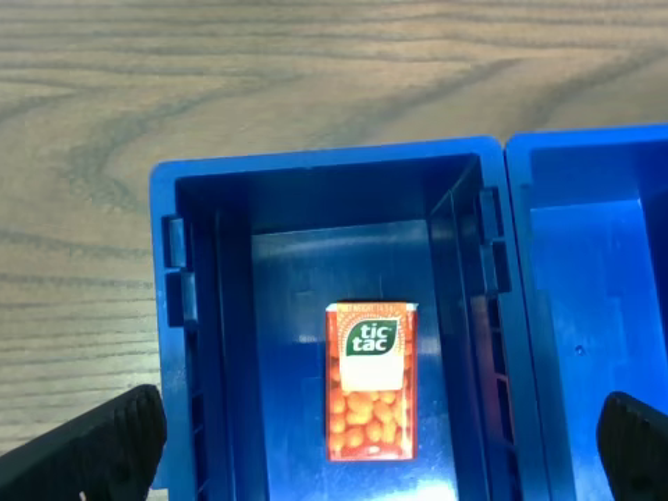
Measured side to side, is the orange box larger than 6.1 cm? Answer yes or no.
No.

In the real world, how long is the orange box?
About 5 cm.

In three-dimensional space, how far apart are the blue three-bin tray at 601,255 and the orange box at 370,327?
About 12 cm.

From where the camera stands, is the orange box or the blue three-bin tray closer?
The orange box.

